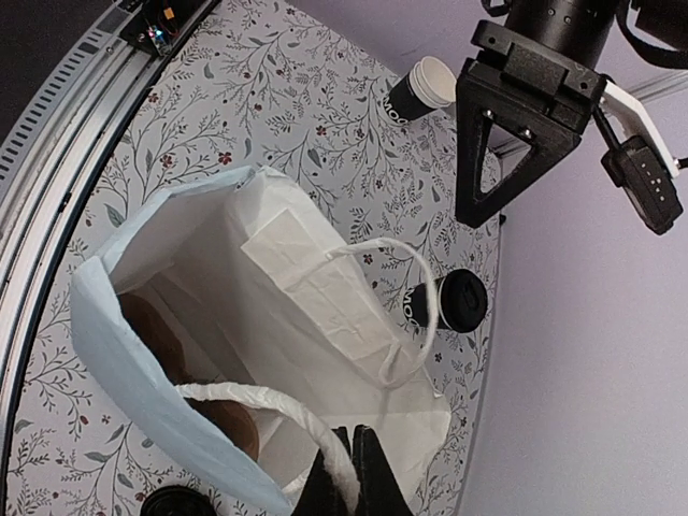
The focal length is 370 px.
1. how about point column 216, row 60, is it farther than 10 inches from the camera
yes
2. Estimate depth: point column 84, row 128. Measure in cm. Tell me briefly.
Measured from the camera, point column 84, row 128 is 34 centimetres away.
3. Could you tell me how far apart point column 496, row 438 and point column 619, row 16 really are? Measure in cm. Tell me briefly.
Straight-line distance, point column 496, row 438 to point column 619, row 16: 68 centimetres.
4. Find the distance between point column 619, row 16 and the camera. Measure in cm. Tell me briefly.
Along the camera's viewing axis, point column 619, row 16 is 13 centimetres out.
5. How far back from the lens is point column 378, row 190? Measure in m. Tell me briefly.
The camera sees point column 378, row 190 at a depth of 0.58 metres.
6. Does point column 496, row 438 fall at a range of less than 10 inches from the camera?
no
